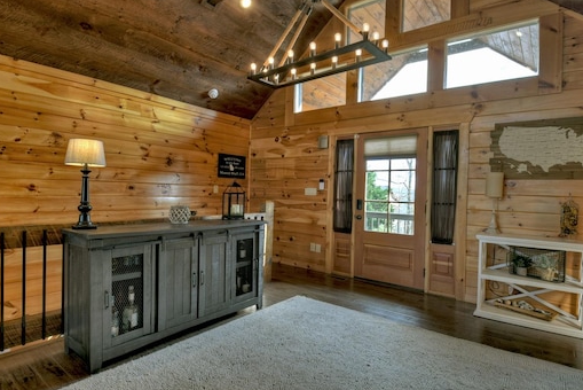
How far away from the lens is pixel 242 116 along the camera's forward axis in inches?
229

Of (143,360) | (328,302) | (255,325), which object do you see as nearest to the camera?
(143,360)

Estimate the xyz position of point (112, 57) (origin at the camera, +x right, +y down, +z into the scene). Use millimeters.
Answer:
(-2097, -1607, 3708)

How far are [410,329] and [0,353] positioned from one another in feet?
10.8

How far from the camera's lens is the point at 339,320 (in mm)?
3267

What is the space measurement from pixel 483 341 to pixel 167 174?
418cm

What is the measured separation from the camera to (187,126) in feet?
16.2

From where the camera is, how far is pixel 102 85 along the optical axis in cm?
392

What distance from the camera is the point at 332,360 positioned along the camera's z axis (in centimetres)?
252

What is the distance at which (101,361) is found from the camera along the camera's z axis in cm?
228

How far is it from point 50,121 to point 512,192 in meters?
5.13

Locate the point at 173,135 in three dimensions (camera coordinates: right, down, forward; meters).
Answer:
(-1.75, -0.88, 4.77)

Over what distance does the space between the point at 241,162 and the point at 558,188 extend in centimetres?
439

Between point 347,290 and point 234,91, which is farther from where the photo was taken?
point 234,91

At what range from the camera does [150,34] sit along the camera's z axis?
12.1 feet

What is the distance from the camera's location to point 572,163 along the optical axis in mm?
3382

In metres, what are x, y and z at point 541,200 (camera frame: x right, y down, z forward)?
(2.60, 0.04, 3.55)

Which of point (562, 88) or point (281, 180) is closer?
point (562, 88)

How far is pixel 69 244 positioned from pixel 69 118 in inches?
77.0

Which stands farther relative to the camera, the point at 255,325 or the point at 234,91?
the point at 234,91

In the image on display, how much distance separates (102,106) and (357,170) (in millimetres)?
3494

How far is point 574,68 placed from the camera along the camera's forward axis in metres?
3.36

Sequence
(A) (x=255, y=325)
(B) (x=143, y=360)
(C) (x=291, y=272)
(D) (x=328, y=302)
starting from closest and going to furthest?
1. (B) (x=143, y=360)
2. (A) (x=255, y=325)
3. (D) (x=328, y=302)
4. (C) (x=291, y=272)
